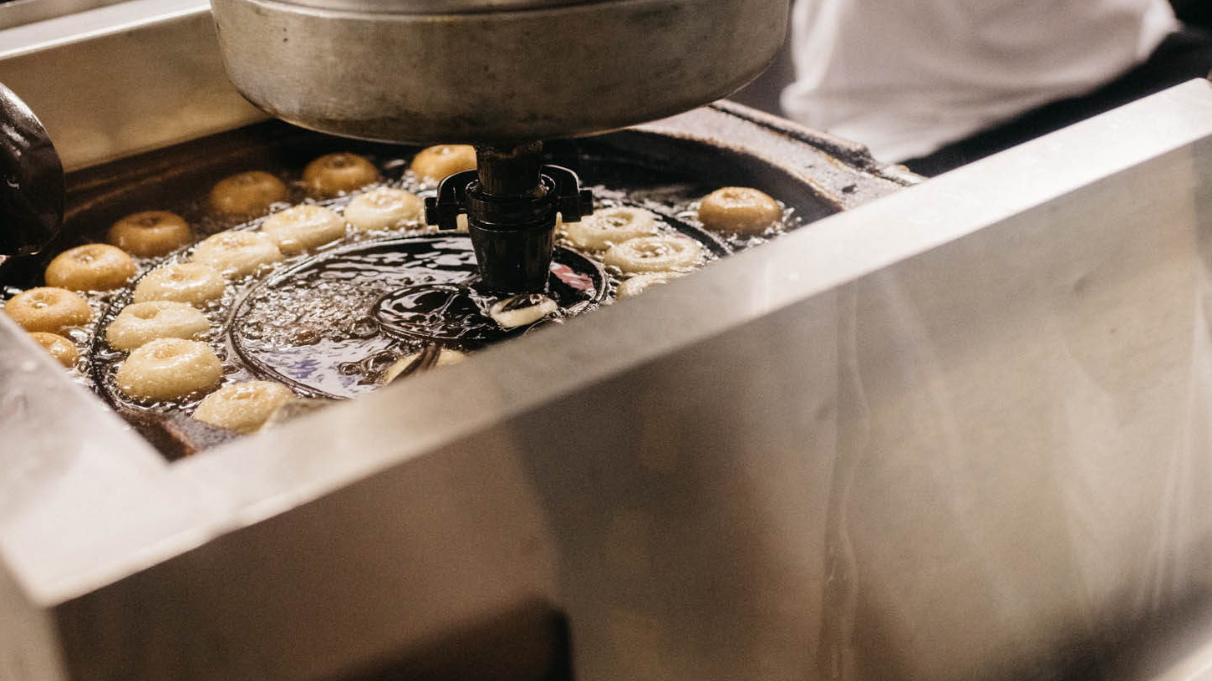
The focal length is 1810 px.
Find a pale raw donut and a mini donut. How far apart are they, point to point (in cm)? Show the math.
Pale raw donut: at (156, 323), depth: about 84.5 cm
Mini donut: at (168, 370), depth: about 80.6 cm
Difference across the image: about 2.1 cm
Depth difference = 84.5 - 80.6 = 3.9 cm
Straight-line distance = sqrt(difference across the image^2 + depth difference^2) = sqrt(2.1^2 + 3.9^2) = 4.4 cm
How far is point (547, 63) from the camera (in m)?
0.630
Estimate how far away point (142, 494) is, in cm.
53.5
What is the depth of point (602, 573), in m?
0.593
